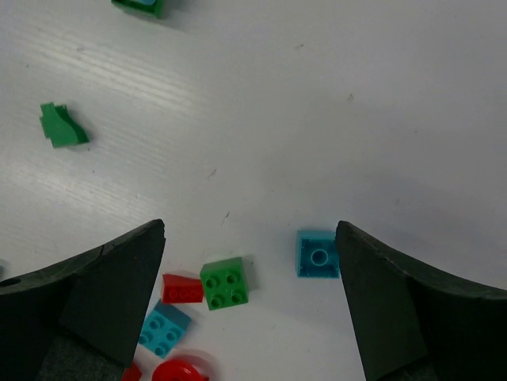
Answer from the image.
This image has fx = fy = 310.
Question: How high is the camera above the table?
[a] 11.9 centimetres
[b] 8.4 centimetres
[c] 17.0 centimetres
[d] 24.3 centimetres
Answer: d

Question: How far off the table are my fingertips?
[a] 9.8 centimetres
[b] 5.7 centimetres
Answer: a

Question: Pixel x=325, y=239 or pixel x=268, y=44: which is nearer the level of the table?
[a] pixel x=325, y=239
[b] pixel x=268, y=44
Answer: b

